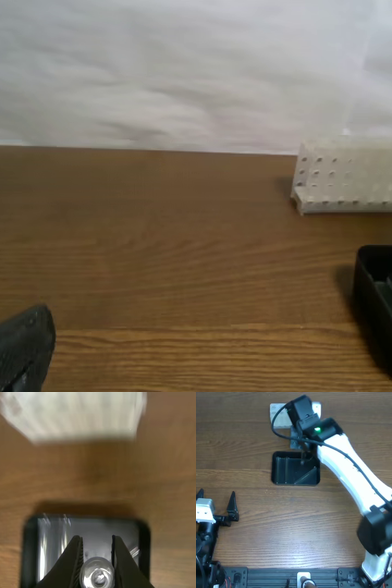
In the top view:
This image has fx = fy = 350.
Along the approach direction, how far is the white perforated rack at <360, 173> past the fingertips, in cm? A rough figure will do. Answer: 36 centimeters
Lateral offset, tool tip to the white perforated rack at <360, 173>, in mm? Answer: 169 millimeters right
